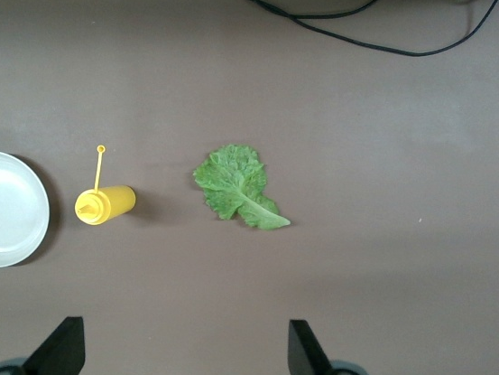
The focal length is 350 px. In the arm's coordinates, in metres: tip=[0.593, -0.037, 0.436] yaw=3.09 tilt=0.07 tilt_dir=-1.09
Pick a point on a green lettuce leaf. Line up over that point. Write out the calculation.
Green lettuce leaf: at (236, 190)
Spot straight below the gripper: (213, 220)
Offset right in the image ≈ 0.040 m
Offset up in the image ≈ 0.053 m
Image right, in the arm's axes = (cos(yaw), sin(yaw)) = (cos(3.09), sin(3.09)) = (-0.999, 0.052)
Image up, in the arm's axes = (-sin(yaw), cos(yaw)) = (-0.052, -0.999)
Move = offset right * image right + offset up * image up = 0.040 * (-0.999, 0.052) + 0.053 * (-0.052, -0.999) = (-0.043, -0.051) m
New position = tip + move = (0.593, -0.037) + (-0.043, -0.051) = (0.550, -0.088) m
Distance to move = sqrt((-0.043)^2 + (-0.051)^2) = 0.067 m
Already lined up (within 0.02 m)? 0.067 >= 0.02, so no
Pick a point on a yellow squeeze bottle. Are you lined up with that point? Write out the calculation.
Yellow squeeze bottle: at (106, 205)
Spot straight below the gripper: (213, 220)
Offset right in the image ≈ -0.137 m
Offset up in the image ≈ 0.039 m
Image right, in the arm's axes = (cos(yaw), sin(yaw)) = (cos(3.09), sin(3.09)) = (-0.999, 0.052)
Image up, in the arm's axes = (-sin(yaw), cos(yaw)) = (-0.052, -0.999)
Move = offset right * image right + offset up * image up = -0.137 * (-0.999, 0.052) + 0.039 * (-0.052, -0.999) = (0.135, -0.046) m
New position = tip + move = (0.593, -0.037) + (0.135, -0.046) = (0.728, -0.083) m
Distance to move = sqrt(0.135^2 + (-0.046)^2) = 0.143 m
Lined up (within 0.02 m)? 0.143 >= 0.02, so no
